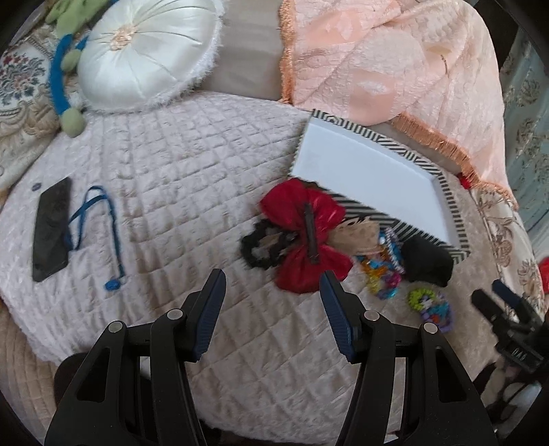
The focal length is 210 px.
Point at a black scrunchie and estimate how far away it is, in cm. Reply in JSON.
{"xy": [287, 237], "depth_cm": 19.7}
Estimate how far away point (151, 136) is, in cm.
29.7
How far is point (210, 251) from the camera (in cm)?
20.5
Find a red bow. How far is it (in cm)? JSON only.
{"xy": [284, 203], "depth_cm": 19.7}
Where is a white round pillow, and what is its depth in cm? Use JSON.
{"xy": [153, 67], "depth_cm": 27.7}
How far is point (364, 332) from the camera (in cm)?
6.9
